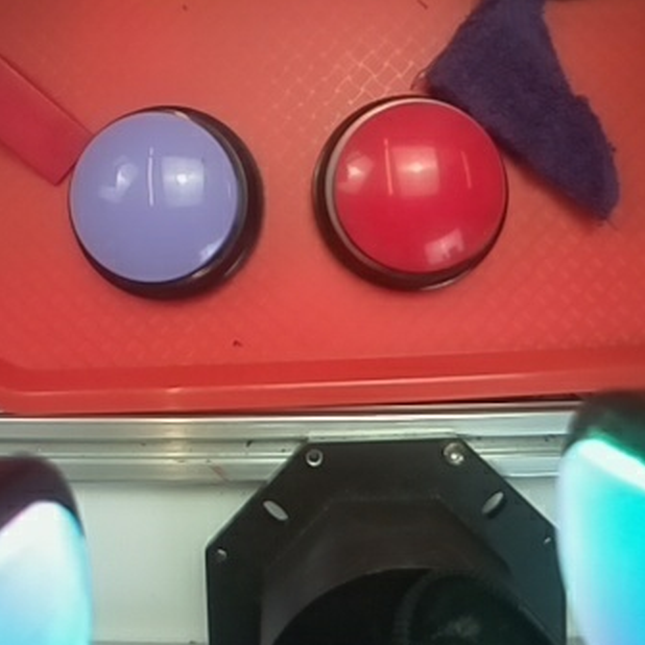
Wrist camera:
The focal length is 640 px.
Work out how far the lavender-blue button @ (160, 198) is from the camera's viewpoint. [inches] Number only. 10.3
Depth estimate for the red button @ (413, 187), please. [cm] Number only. 26.5
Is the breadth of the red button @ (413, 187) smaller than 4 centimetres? No.
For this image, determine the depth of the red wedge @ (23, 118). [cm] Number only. 28.5
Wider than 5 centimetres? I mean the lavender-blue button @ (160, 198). Yes.
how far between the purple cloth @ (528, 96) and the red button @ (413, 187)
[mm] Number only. 70
